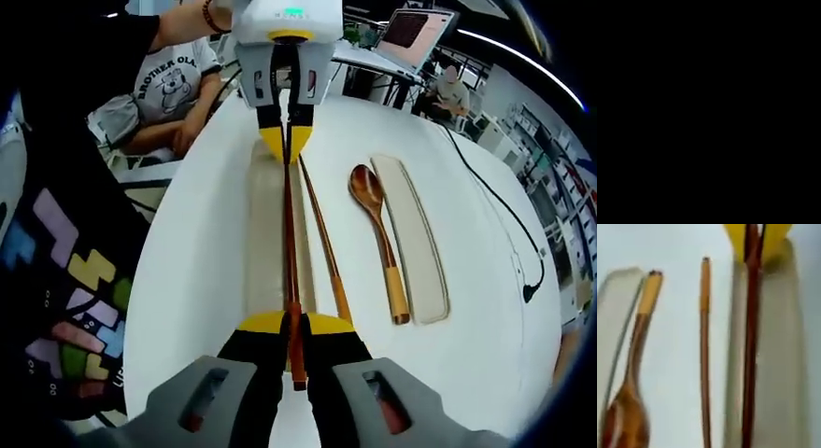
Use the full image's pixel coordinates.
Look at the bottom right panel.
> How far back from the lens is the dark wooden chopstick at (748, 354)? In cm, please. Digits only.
15.4
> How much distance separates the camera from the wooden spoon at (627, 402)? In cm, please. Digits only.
15.5
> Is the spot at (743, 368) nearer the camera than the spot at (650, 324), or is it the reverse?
spot at (743, 368)
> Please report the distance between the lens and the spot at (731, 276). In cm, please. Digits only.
19.7
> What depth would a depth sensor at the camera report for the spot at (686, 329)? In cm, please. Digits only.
18.3
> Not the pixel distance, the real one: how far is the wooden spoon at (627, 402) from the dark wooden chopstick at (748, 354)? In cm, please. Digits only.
9.8
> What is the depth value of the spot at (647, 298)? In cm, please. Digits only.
20.0
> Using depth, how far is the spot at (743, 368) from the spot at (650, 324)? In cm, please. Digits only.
9.2
